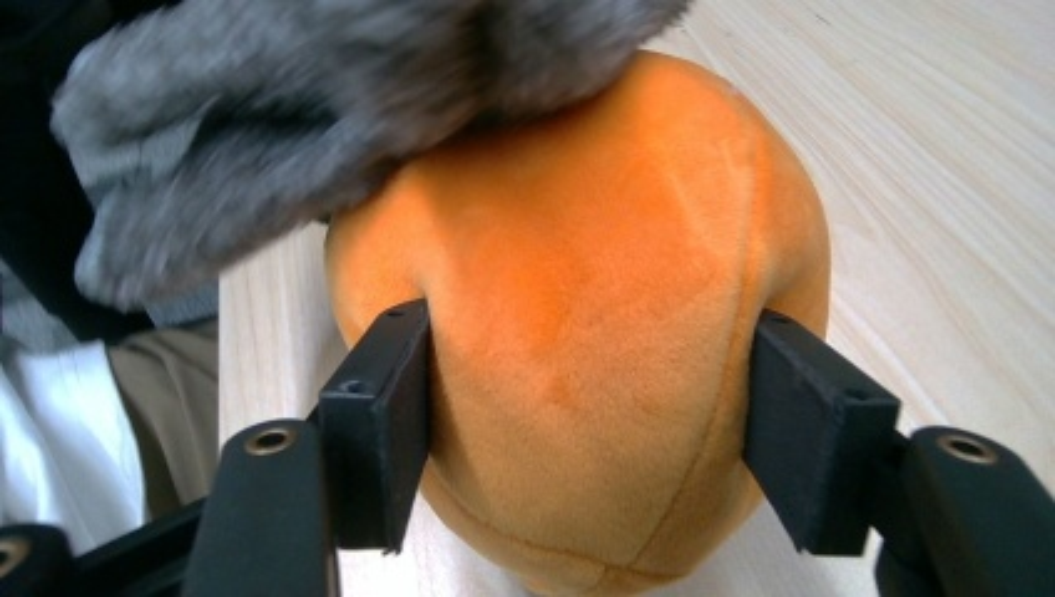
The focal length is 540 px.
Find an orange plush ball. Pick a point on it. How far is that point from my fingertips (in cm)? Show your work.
Where the fingertips would meet: at (570, 330), depth ≈ 11.2 cm
Orange plush ball: at (585, 334), depth ≈ 8.1 cm
Ahead = object depth − fingertip depth = 8.1 − 11.2 = -3.1 cm
Right of the fingertips ≈ 0.0 cm
Down from the fingertips ≈ -0.1 cm
Straight-line distance = √(ahead² + right² + down²) = √((-3.1)² + 0.0² + (-0.1)²) = 3.1 cm
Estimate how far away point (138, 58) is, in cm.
10.4
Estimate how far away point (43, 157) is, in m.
0.323
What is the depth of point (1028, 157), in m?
0.242
